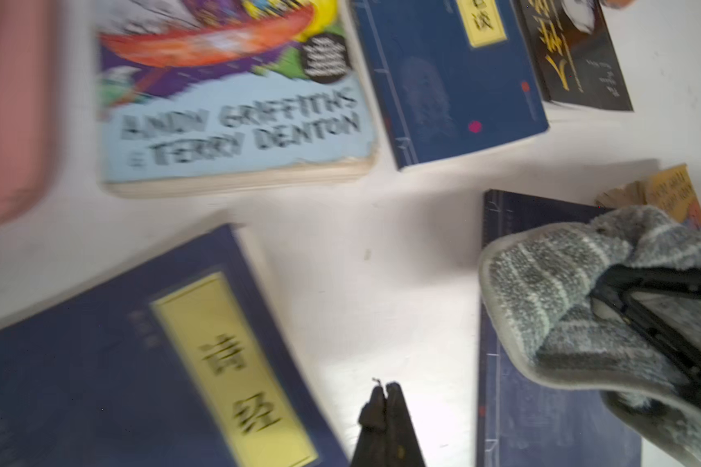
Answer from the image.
> how much to nudge the hand left or right for the dark blue book at <445, 50>
Relative to the jaws, the side-to-side position of the dark blue book at <445, 50> is 0.050 m right.
> how far left or right do the fingers have to go to be in line with the cover at <229, 84>
Laterally, the cover at <229, 84> lies away from the gripper tips by 0.090 m left.
> Estimate how much forward motion is left before the fingertips draw level with the dark blue book at <445, 50>.
Counting only the direction the gripper points, the dark blue book at <445, 50> is ahead of the jaw tips by 0.196 m.
> Robot, how far forward along the tool axis is the cover at <229, 84> from your fingertips?
Along the tool axis, the cover at <229, 84> sits beyond the tool tip by 0.121 m.
> Is the cover at <229, 84> higher or lower than the gripper's aim point in the wrist camera, and by what distance?
In the wrist camera image, the vertical offset of the cover at <229, 84> from the gripper's pointing line is 0.093 m up.
